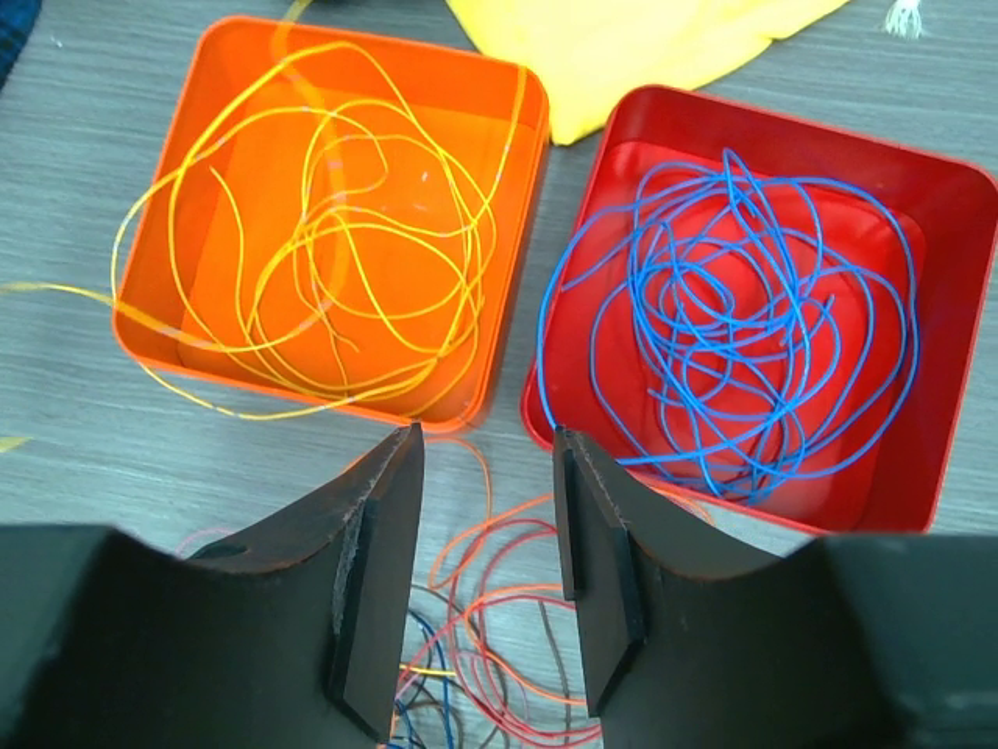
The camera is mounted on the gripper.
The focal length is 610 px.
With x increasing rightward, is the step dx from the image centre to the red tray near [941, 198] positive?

yes

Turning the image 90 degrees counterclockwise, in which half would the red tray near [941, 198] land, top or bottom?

top

